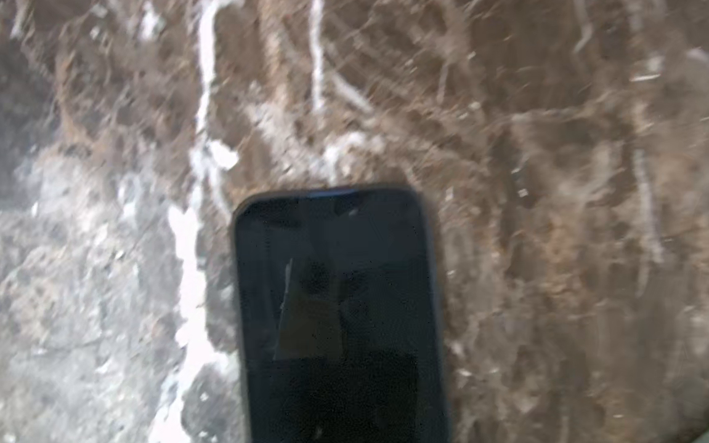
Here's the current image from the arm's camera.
- Range to the point at (386, 440)? A rough figure will do.
- About 0.15 metres
- quick check: the point at (651, 187) or the point at (383, 394) closer to cam?
- The point at (383, 394)
- Tell me the distance from the viewpoint to the point at (581, 405). A rough figure will do.
- About 0.16 metres
- Distance of the point at (294, 70) from camera < 0.3 metres? Return a boolean.
- True
- Camera-to-point at (513, 163) range? A rough figure will do.
- About 0.17 metres
- Looking at this photo, what's the depth of the point at (531, 224)? A rough figure will do.
- About 0.17 metres
- I want to know how far the point at (294, 70) is from the point at (581, 405). A rough figure will do.
- About 0.17 metres
